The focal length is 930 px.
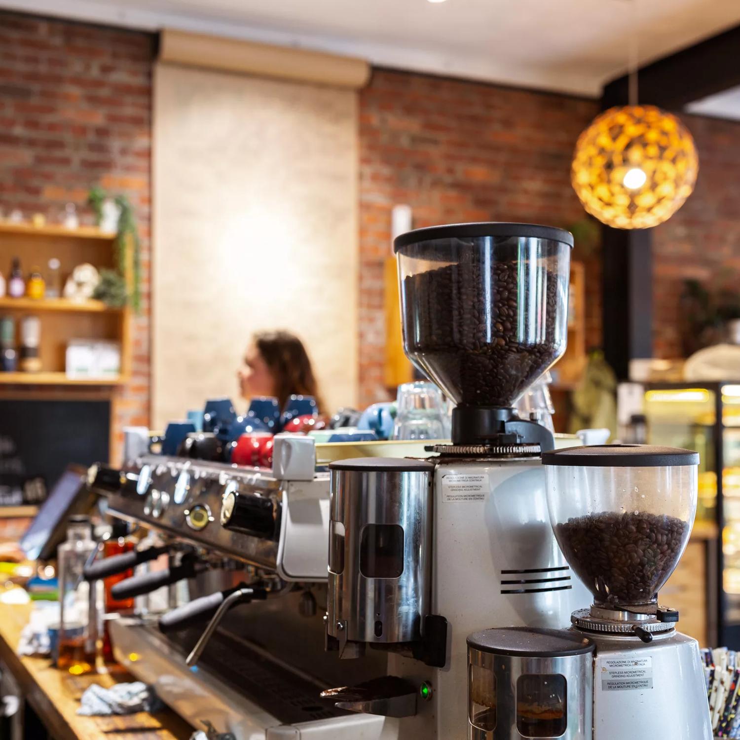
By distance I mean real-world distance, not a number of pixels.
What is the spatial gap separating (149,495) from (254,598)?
0.51m

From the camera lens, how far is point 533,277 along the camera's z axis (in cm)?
121

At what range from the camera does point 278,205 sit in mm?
5098

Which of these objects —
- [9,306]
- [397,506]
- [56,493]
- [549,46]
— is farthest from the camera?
[549,46]

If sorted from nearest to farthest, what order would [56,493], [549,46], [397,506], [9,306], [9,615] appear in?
[397,506]
[9,615]
[56,493]
[9,306]
[549,46]

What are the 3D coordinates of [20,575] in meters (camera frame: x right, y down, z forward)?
(-1.09, 0.64, 2.91)

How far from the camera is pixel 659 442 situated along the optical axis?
16.0ft

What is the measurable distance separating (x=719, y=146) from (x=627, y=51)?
4.16 feet

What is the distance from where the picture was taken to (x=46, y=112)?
4637 mm

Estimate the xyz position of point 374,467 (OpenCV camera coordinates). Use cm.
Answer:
(0, 11, 109)

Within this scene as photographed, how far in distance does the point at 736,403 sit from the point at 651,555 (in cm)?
393

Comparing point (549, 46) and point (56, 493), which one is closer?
point (56, 493)

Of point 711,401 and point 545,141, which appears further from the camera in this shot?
point 545,141

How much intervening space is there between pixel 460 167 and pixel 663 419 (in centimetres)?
190

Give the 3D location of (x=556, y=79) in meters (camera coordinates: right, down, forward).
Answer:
(1.17, -1.82, 5.84)

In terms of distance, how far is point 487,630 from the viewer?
1.08 m

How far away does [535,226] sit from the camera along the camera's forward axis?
1.20 metres

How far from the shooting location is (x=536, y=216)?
19.0 feet

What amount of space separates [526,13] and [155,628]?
399 cm

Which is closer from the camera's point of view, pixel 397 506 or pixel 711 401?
pixel 397 506

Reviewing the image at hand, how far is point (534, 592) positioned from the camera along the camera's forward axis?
117cm

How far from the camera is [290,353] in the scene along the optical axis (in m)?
3.97

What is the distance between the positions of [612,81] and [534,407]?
4807 mm
